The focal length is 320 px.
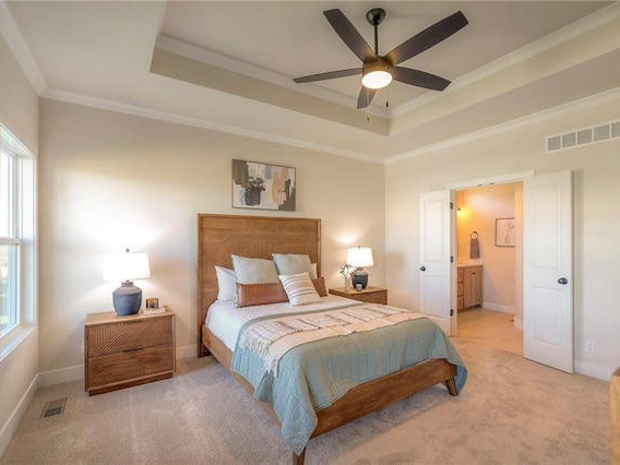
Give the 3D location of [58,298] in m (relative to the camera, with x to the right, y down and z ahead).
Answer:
(-2.35, 0.62, 2.95)

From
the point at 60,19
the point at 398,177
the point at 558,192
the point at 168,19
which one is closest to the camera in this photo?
the point at 60,19

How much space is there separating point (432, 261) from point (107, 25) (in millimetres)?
4383

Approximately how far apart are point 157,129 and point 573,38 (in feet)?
12.8

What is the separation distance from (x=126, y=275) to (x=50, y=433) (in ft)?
3.97

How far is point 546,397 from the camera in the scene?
2663 millimetres

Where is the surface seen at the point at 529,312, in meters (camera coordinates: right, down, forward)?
(2.47, 0.90, 3.54)

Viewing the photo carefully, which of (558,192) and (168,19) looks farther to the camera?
(558,192)

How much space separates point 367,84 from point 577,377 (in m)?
3.41

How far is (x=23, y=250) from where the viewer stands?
105 inches

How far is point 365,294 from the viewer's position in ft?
14.0

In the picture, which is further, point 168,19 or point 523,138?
point 523,138

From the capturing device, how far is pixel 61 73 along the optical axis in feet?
8.71

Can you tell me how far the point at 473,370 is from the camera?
10.5 feet

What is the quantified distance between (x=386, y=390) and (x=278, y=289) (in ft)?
5.05

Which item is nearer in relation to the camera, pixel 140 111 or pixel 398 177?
pixel 140 111

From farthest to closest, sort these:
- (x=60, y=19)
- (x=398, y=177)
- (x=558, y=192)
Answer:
(x=398, y=177) > (x=558, y=192) > (x=60, y=19)

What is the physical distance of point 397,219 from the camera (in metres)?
5.17

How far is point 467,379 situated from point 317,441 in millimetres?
1745

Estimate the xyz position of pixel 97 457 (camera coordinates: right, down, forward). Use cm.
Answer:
(-131, 139, 195)

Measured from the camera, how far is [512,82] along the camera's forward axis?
2.92 metres

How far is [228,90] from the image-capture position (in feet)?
9.95

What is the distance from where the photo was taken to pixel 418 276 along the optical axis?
15.9ft
